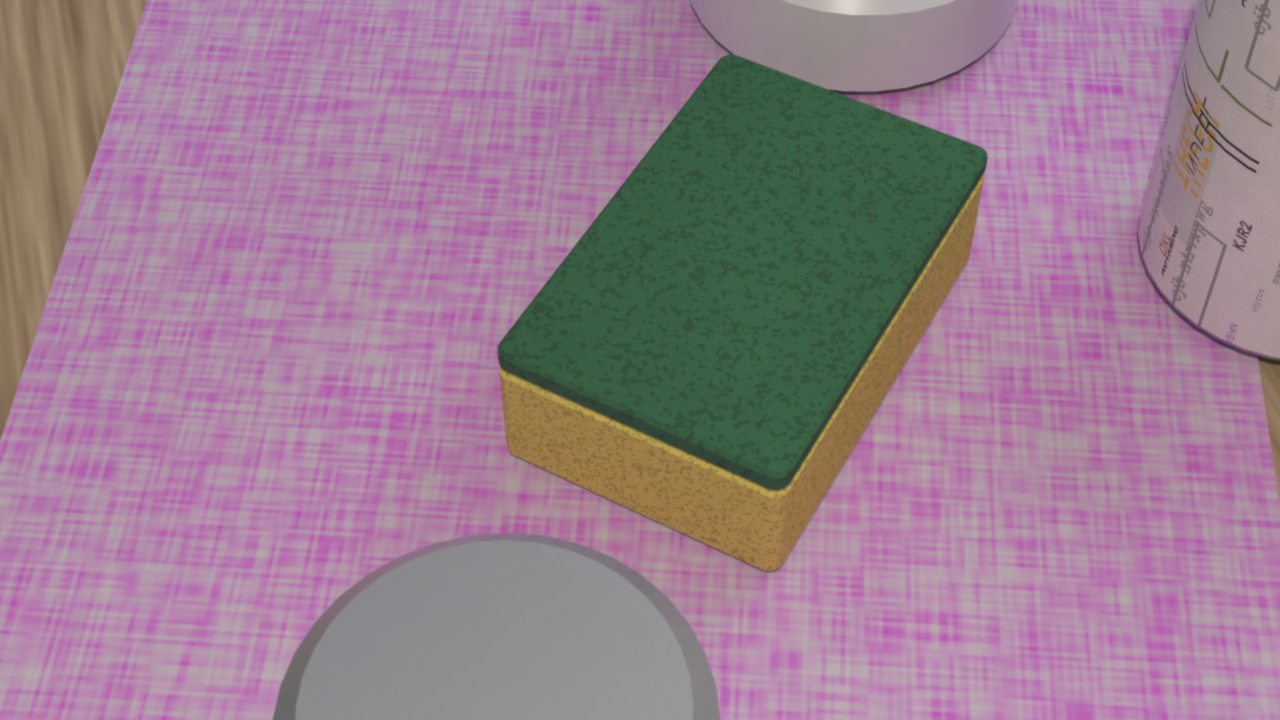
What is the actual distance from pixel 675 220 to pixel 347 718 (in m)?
0.20

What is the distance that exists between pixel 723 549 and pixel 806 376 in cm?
4.5

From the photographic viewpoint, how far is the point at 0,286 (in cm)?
50.8

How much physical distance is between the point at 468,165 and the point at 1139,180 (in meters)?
0.18

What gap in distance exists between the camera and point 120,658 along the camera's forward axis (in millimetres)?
440

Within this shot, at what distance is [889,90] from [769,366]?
0.14m

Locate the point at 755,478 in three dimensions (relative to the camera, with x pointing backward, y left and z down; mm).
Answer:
(-425, -24, 25)

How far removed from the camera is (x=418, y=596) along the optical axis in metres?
0.31

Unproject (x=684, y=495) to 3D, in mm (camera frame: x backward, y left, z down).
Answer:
(-445, -10, 30)

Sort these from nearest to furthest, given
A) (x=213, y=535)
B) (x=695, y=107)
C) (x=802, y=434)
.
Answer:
1. (x=802, y=434)
2. (x=213, y=535)
3. (x=695, y=107)

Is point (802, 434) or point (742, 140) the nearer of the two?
point (802, 434)

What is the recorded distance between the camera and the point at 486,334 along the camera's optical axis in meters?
0.50

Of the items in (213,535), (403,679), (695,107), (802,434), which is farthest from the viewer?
(695,107)

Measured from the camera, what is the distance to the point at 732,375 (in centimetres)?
43.8

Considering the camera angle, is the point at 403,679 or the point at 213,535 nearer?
the point at 403,679

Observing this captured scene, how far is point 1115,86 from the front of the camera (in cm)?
54.9

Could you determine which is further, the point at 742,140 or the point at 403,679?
the point at 742,140

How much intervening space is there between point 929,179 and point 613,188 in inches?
3.59

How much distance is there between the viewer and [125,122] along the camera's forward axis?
54.2 cm

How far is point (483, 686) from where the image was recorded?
296mm

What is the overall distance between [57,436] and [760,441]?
0.17m

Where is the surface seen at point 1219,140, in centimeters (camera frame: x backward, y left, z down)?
(-45.1, -12.9, -4.9)

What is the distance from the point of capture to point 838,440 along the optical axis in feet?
1.49
